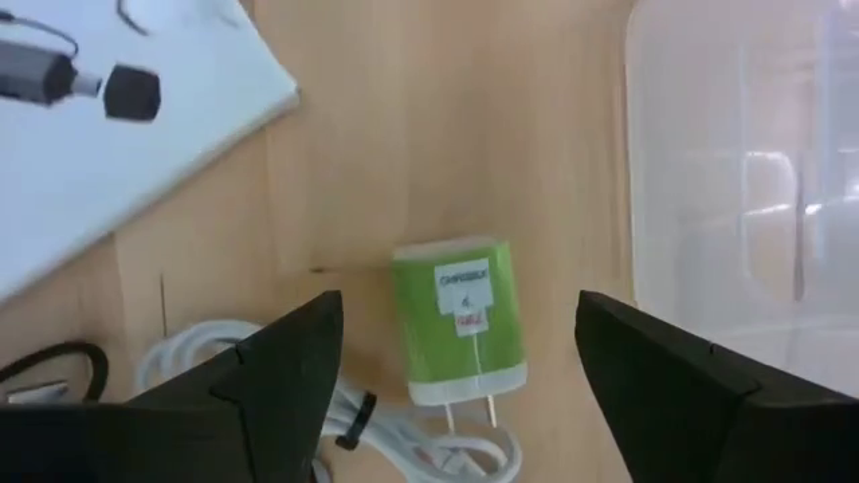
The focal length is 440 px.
Need the vertical delta between the gripper's pointing axis and the small green charger block near column 457, row 322 in gripper coordinates. Answer in a sentence. Shift 9mm down to line up.
what's the forward distance to the small green charger block near column 457, row 322 from the fingertips along the tool axis
Tell me briefly. Something like 11mm.
My fingers vs the small green charger block near column 457, row 322: how far apart, left to right? Tell me briefly. Roughly 3mm left.
